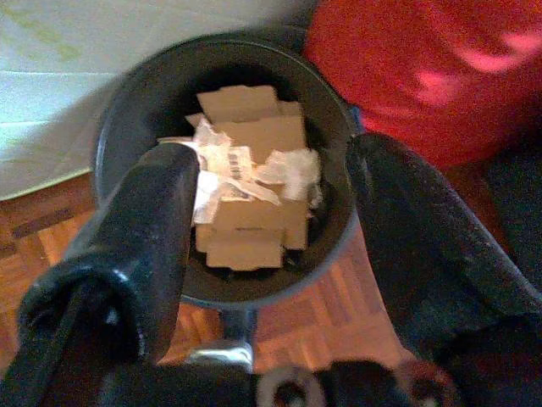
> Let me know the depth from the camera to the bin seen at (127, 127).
around 15.4 in
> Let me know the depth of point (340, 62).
around 12.2 in
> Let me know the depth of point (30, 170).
around 20.0 in
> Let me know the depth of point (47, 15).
around 9.5 in
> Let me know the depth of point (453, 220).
around 2.4 in
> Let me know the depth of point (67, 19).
around 9.9 in
